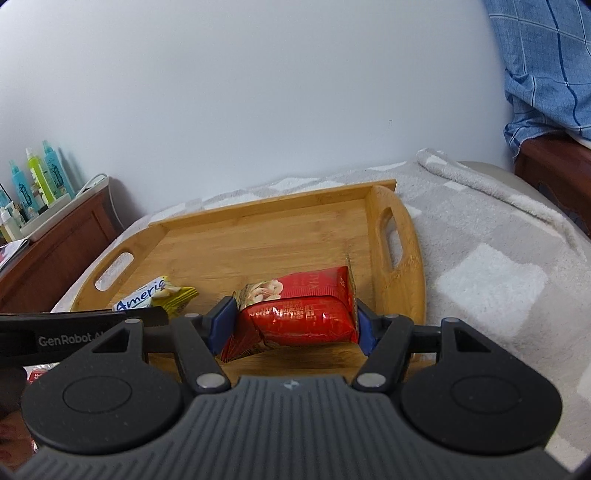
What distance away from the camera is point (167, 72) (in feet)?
1.54

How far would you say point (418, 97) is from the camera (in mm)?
432

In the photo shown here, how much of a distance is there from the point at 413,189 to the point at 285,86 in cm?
30.5

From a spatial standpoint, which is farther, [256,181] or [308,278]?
[256,181]

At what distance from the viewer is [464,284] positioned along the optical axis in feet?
0.61

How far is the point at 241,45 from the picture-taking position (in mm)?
429

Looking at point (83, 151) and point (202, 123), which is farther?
point (83, 151)

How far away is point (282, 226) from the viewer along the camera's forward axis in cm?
32.1

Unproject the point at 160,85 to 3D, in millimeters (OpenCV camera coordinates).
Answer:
(-285, -326, 487)

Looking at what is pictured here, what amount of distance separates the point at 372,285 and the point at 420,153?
0.34m

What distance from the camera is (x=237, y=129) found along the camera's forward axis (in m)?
0.53

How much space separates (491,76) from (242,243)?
0.55 meters

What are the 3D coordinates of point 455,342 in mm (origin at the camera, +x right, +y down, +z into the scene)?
(49, 32, 69)

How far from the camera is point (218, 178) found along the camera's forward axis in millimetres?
593

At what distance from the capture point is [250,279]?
0.25m

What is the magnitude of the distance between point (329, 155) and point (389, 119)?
0.459 ft

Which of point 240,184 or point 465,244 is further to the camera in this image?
point 240,184

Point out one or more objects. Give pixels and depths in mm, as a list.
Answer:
- red snack packet [303,307]: 125 mm
- yellow packet [155,295]: 182 mm
